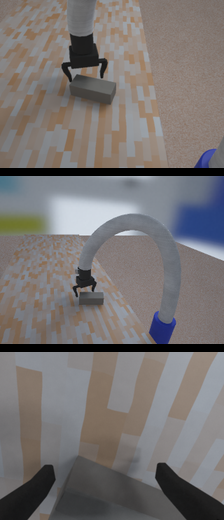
Q1. What is the distance between the camera and the block located at (108, 499)?
A1. Looks like 0.088 meters.

Q2. Give me the depth of pixel (42, 374).
A2. Roughly 0.086 meters.

Q3. If I'm looking through this camera, how far away is pixel (158, 515)?
A3. 0.100 meters.

Q4. How far apart are pixel (74, 462) and the block located at (108, 499) in real space, point to point?
A4. My estimate is 0.047 meters.

Q5. Compared with pixel (74, 462), is pixel (35, 369) closer to the camera?
A5. Yes

Q6. distance pixel (207, 373) and pixel (42, 374)
A6. Best guess: 0.117 meters.

Q7. Compute the depth of pixel (144, 456) in camera coordinates.
A7. I'd estimate 0.118 meters.

Q8. Depth of pixel (79, 364) from the viewer?
A8. It's 0.085 meters away.

